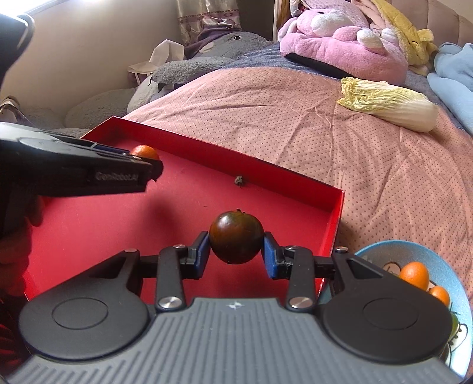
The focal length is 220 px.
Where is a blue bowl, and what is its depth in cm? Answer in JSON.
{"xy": [390, 255], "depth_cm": 16.0}
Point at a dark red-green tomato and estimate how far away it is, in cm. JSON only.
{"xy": [237, 234], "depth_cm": 12.3}
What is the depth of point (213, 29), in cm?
110.3
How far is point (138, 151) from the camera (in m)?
0.20
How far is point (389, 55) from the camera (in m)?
0.35
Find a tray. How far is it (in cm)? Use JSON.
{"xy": [82, 231], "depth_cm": 19.0}
